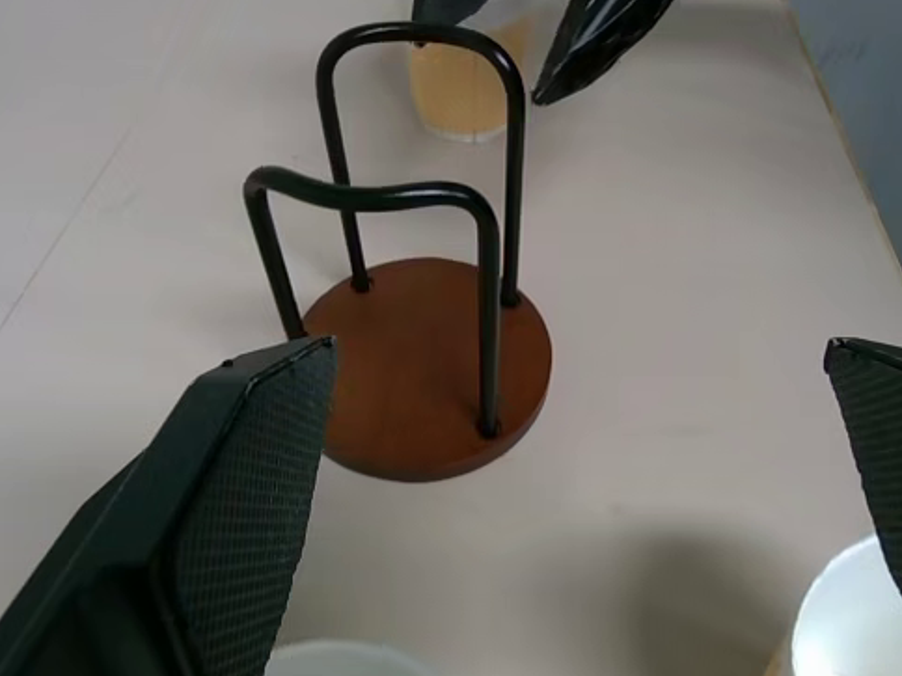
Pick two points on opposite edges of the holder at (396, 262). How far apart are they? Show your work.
Physical span: about 15.6 cm
Edges: (372, 24), (419, 481)
Apparent span = sqrt((419 - 372)^2 + (481 - 24)^2) = 459 px
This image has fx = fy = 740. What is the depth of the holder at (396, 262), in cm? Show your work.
Distance from the camera = focal length * physical span / apparent span = 740 * 15.6 / 459 = 25.2 cm
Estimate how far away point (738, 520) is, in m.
0.260
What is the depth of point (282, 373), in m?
0.083
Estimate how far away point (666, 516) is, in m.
0.261
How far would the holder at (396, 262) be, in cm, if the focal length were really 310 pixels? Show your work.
Distance from the camera = focal length * physical span / apparent span = 310 * 15.6 / 459 = 10.5 cm
